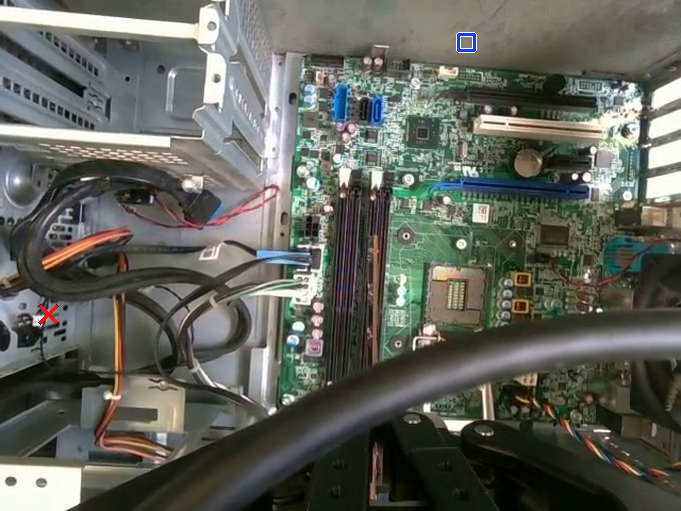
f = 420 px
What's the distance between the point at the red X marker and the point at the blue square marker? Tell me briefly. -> Around 31.9 cm, point to point.
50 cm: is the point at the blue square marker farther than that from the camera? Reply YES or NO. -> NO
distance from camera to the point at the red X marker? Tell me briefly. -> 27.0 cm.
